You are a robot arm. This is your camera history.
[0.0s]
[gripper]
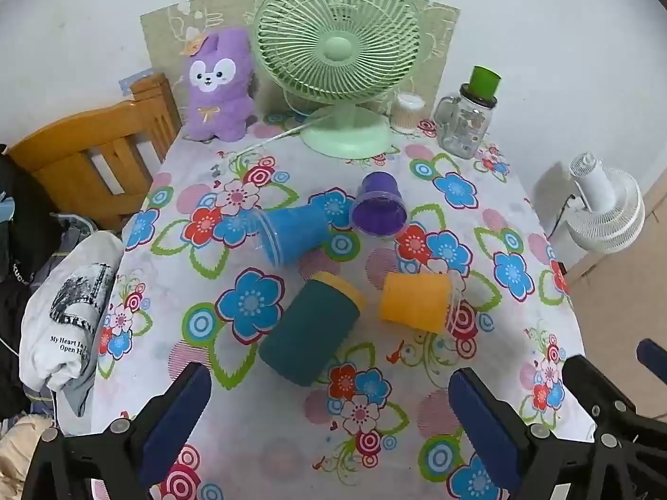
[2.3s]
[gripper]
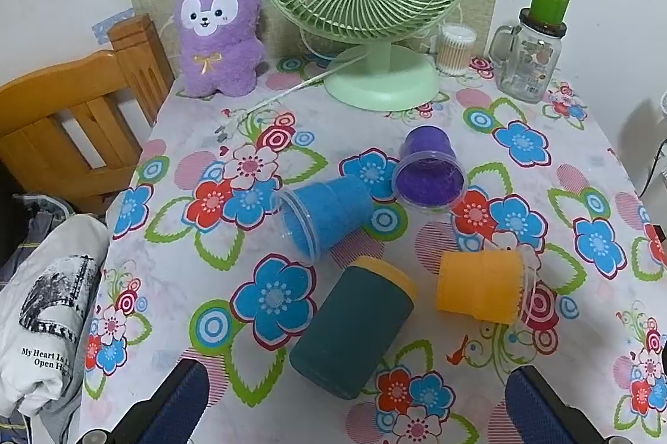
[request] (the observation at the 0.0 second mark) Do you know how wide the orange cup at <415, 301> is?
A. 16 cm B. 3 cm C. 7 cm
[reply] C. 7 cm
